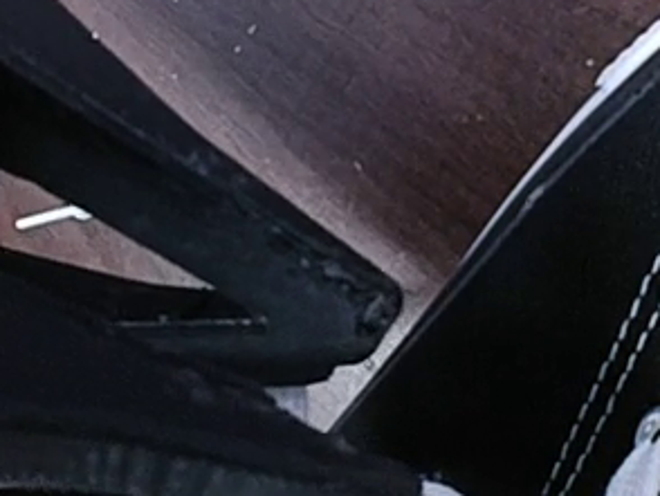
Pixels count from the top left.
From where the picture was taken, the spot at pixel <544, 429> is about 10cm away.
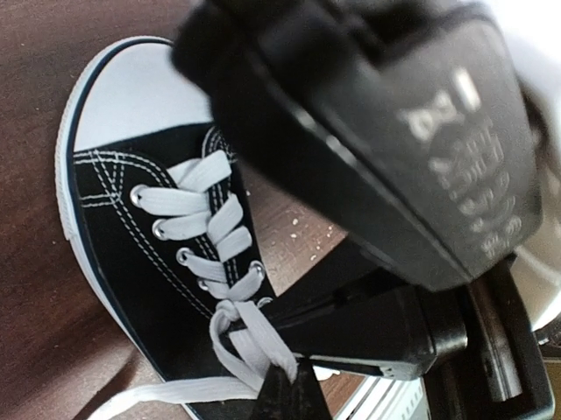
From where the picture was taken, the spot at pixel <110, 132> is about 10cm away.
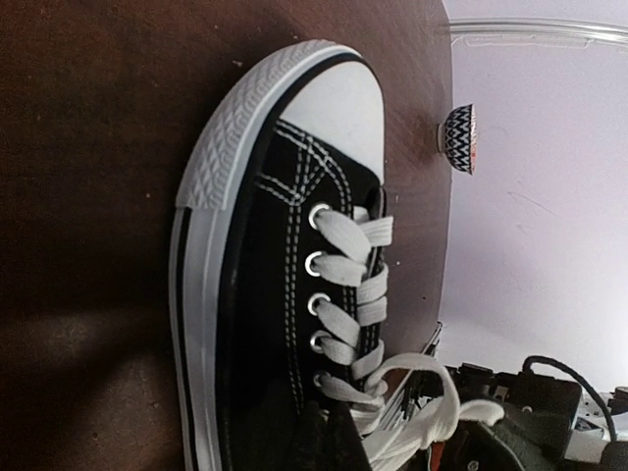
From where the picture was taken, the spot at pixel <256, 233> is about 10cm away.
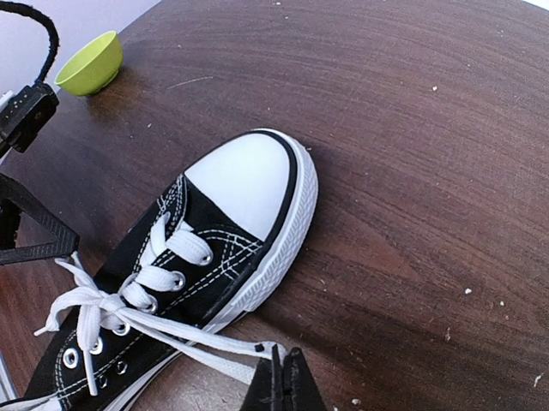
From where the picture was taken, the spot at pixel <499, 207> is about 14cm away.
